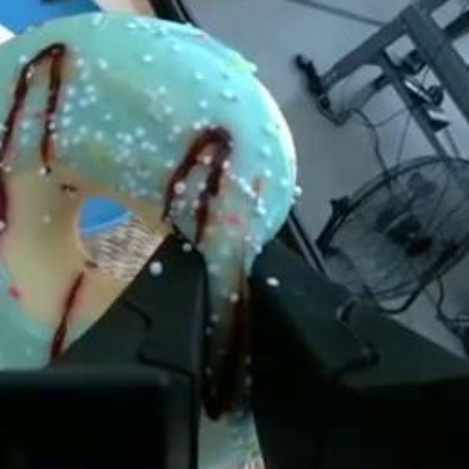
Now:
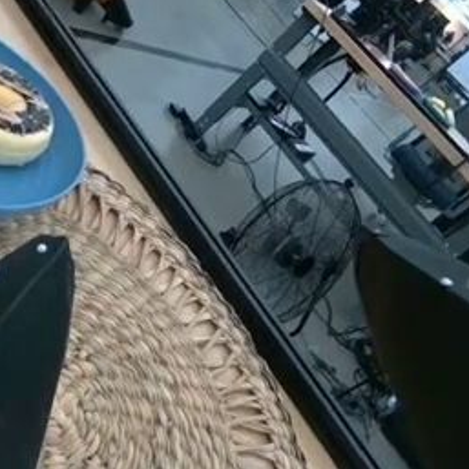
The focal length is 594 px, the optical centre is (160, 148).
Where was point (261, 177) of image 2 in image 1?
[386, 143]
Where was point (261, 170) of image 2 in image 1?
[387, 135]
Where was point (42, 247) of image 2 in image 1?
on the gripper
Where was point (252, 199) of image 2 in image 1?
[373, 167]
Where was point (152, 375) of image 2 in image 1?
hidden
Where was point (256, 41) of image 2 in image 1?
out of view
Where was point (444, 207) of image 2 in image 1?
out of view
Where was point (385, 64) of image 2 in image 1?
out of view
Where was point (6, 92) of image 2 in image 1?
hidden
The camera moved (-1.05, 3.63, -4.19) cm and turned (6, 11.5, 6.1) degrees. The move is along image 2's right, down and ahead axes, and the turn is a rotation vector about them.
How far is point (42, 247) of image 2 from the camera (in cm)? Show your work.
Same point in image 1: it moves with the camera, so can't triangulate
Estimated depth ≈ 9.3 cm
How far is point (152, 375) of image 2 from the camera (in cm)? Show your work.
Same point in image 1: hidden, so can't triangulate
Estimated depth ≈ 33.4 cm
